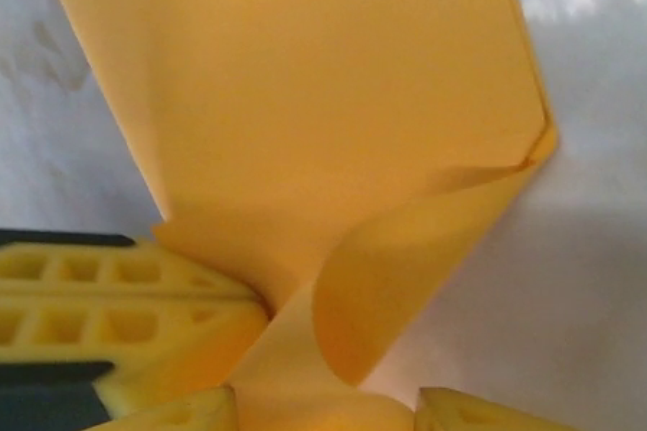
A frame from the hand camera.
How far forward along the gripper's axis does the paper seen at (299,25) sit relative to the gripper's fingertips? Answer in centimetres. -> Roughly 2.4 centimetres
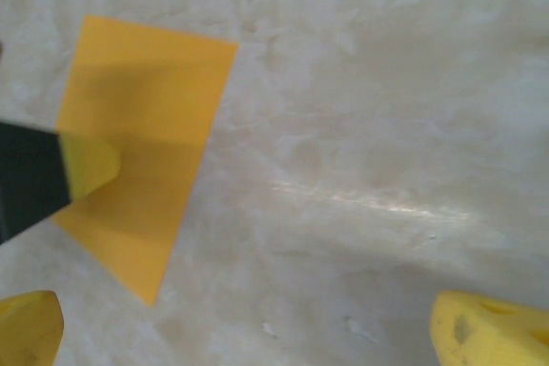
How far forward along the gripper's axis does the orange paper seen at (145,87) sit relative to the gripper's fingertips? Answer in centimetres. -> Roughly 22.5 centimetres
